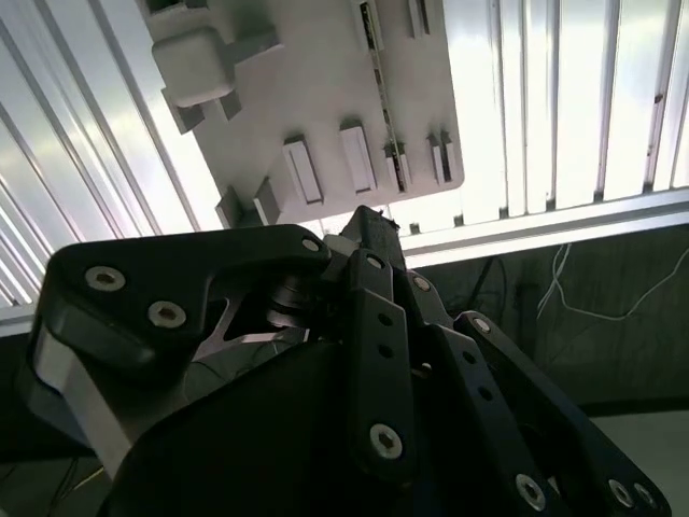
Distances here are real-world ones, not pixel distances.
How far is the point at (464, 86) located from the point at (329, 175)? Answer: 0.125 meters.
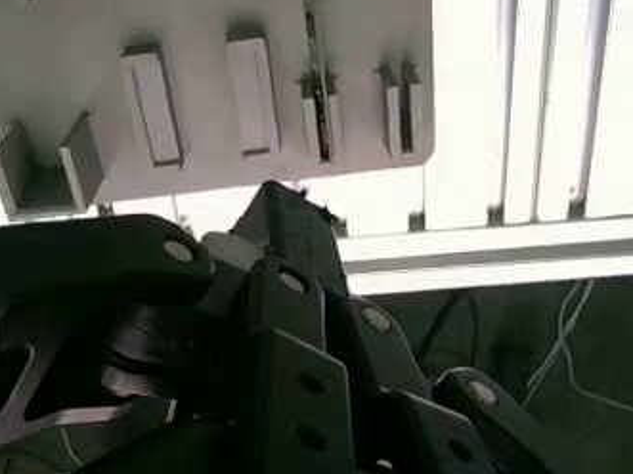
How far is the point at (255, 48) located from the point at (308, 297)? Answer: 0.231 meters.
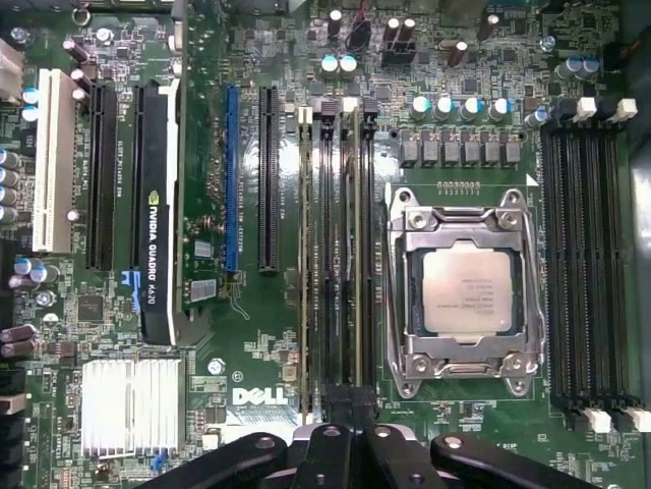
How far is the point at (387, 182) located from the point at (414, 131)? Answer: 0.031 meters.
